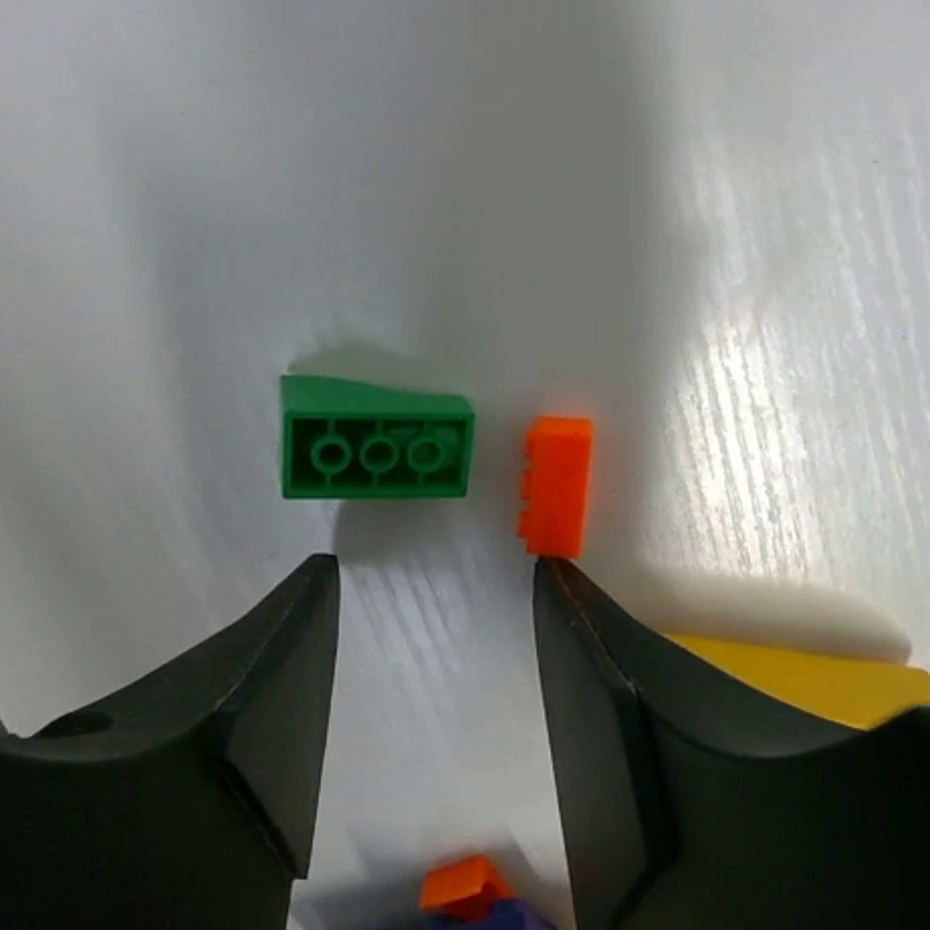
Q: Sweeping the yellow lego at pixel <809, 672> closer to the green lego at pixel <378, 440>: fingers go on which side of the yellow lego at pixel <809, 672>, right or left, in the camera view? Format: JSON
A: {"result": "right"}
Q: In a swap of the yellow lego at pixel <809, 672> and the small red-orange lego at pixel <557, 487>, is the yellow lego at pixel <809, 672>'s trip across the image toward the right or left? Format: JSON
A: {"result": "left"}
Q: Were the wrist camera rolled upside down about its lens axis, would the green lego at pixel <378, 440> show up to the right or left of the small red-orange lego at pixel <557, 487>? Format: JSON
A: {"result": "right"}
